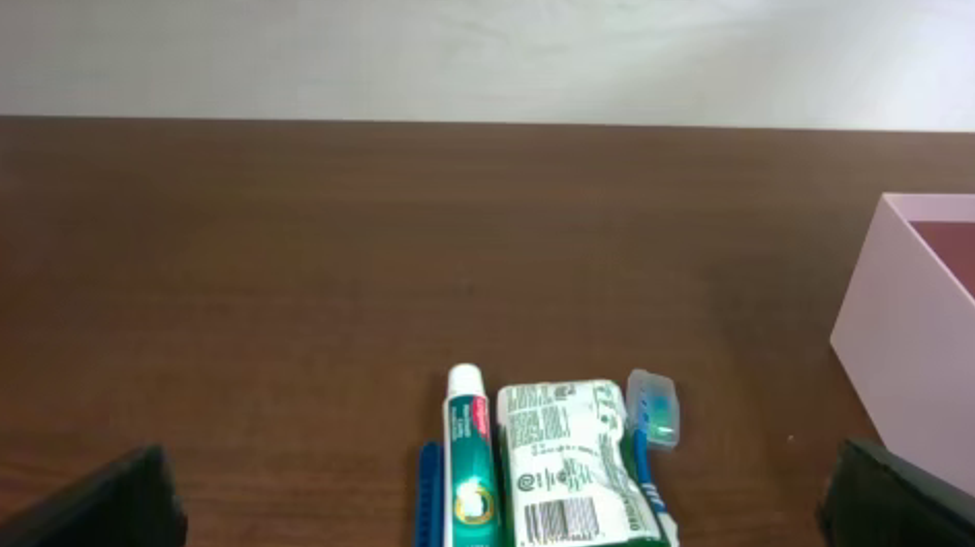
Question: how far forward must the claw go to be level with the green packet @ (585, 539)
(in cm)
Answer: 9.4

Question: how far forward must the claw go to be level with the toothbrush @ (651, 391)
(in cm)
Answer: 18.6

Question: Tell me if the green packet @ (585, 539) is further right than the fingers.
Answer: yes

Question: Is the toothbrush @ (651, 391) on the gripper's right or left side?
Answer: right

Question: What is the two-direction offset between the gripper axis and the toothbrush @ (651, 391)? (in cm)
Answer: right 6.9, then down 13.3

